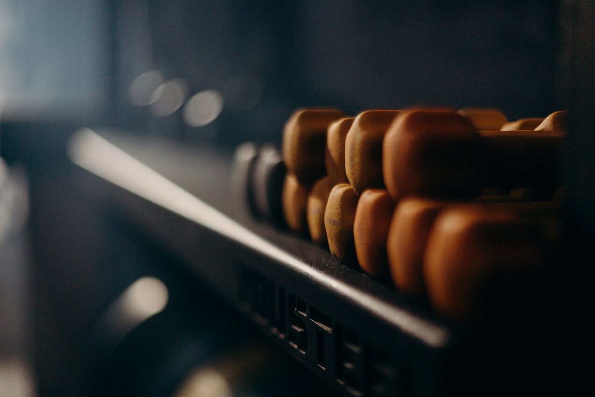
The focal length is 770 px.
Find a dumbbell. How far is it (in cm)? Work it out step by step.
Location: (463, 157)
Edges: (382, 155), (557, 160)
Size in pixels = √((557 - 382)² + (160 - 155)²) = 175 px
Physical size ≈ 14.0 cm
Depth = focal length · physical size / size in pixels = 770 · 14.0 / 175 = 61.6 cm
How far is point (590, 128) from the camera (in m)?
0.559
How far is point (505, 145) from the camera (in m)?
0.639
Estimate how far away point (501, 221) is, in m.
0.553
